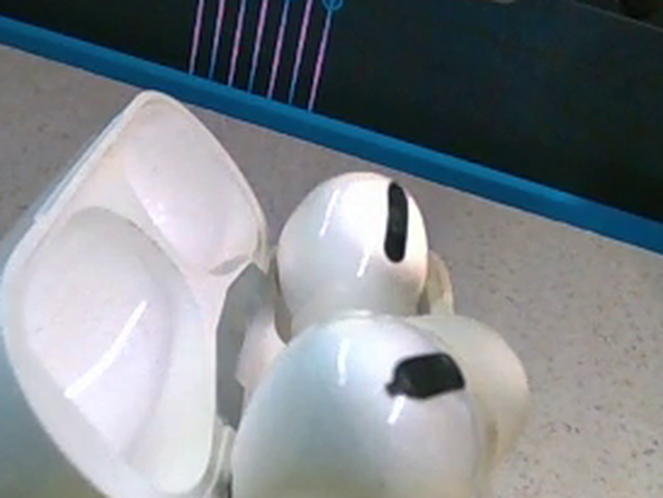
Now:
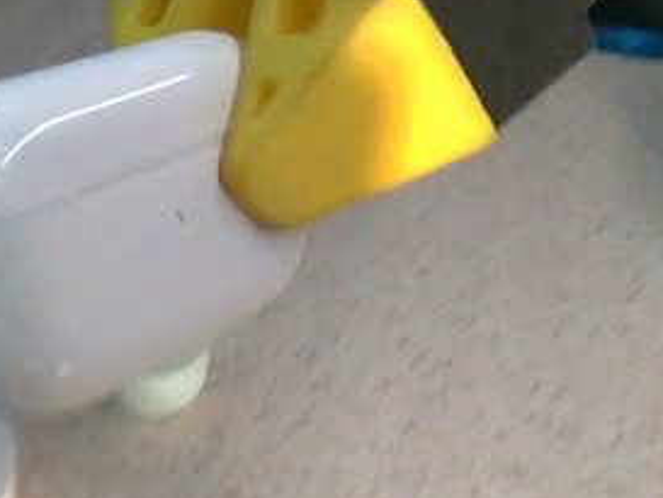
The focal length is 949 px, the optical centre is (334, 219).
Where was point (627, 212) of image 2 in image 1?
out of view
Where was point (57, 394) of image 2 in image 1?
moved
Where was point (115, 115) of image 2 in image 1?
moved
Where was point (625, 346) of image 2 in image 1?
out of view
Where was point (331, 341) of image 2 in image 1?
out of view
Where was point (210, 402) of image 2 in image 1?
out of view
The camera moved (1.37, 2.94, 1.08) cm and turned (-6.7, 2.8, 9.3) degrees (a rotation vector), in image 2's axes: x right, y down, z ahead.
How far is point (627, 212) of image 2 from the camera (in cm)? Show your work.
In image 1: out of view, so can't triangulate
Depth by eye ≈ 49.5 cm
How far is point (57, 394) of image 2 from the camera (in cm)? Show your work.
In image 1: it moved, so can't triangulate
Depth by eye ≈ 11.9 cm
